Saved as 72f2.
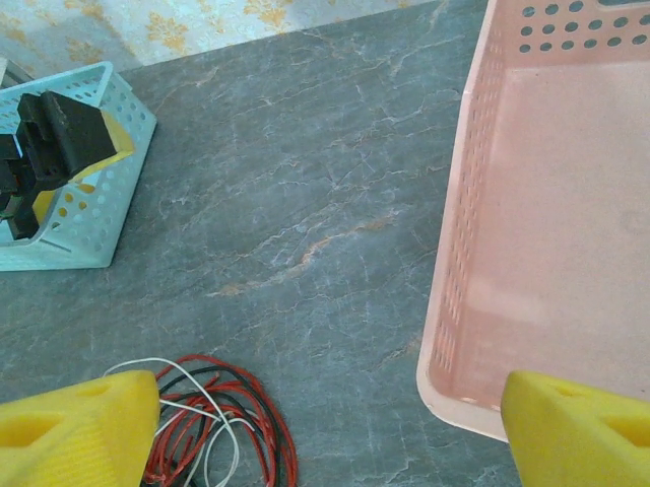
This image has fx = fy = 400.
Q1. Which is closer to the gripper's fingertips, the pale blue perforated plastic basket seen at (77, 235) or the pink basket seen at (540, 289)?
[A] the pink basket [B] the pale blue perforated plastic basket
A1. [A]

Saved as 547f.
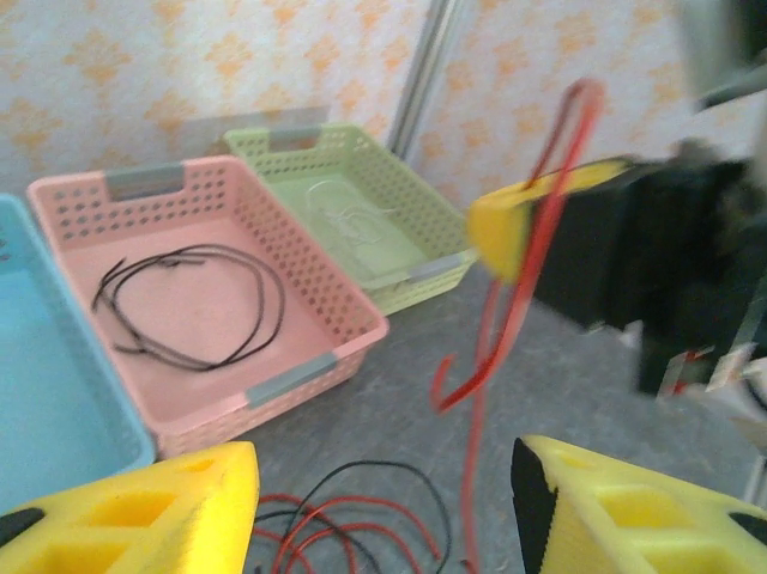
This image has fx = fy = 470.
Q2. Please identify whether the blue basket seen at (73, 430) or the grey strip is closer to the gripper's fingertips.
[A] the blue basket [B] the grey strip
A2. [B]

